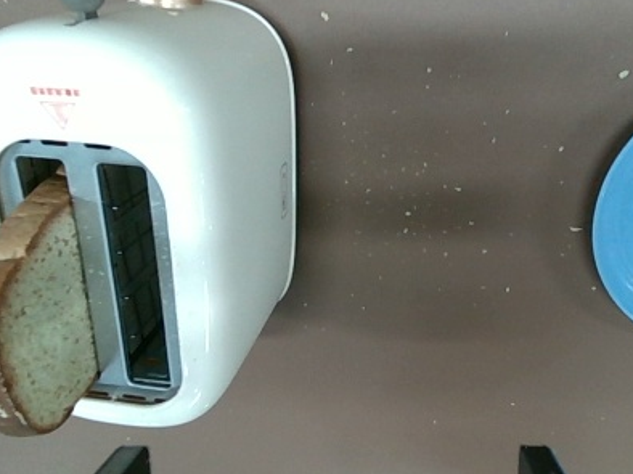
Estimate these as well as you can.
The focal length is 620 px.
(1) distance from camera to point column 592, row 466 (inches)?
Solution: about 20.0 inches
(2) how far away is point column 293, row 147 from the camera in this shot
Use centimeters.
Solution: about 42.5 centimeters
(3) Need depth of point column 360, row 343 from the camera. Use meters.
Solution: about 0.504 meters
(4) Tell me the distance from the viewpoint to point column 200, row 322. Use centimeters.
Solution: about 32.5 centimeters
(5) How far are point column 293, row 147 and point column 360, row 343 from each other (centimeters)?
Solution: about 17.4 centimeters
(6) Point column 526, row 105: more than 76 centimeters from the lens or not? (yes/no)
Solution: no
